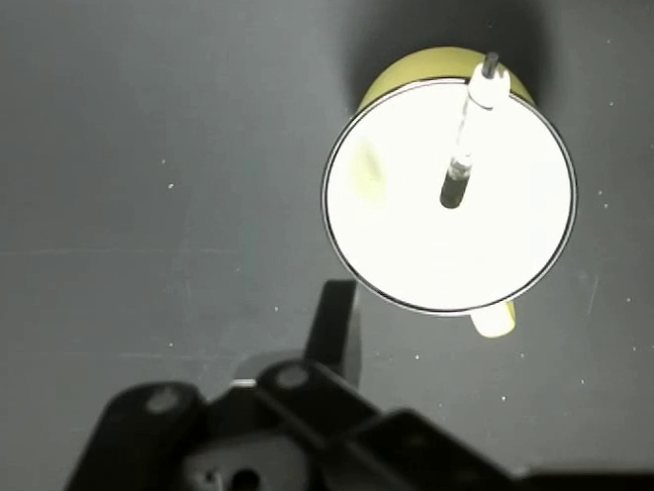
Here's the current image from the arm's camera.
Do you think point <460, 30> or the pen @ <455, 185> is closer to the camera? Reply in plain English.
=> Looking at point <460, 30> and the pen @ <455, 185>, what sits nearer the lens is the pen @ <455, 185>.
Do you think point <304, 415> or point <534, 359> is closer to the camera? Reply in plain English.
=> Looking at point <304, 415> and point <534, 359>, what sits nearer the lens is point <304, 415>.
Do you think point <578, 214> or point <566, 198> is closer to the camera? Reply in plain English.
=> Looking at point <578, 214> and point <566, 198>, what sits nearer the lens is point <566, 198>.
